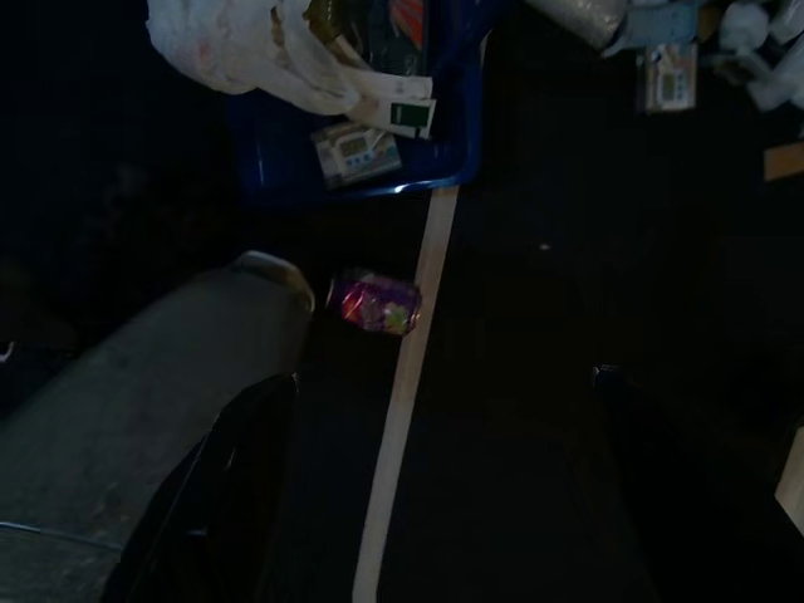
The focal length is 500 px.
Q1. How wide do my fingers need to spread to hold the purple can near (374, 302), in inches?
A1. I'd say 2.5 in.

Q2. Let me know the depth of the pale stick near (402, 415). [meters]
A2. About 0.639 m.

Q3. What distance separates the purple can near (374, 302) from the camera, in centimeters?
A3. 56.2 cm or so.

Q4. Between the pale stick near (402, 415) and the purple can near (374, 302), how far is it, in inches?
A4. About 6.7 in.

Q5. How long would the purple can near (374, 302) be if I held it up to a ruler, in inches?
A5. My estimate is 4.1 in.

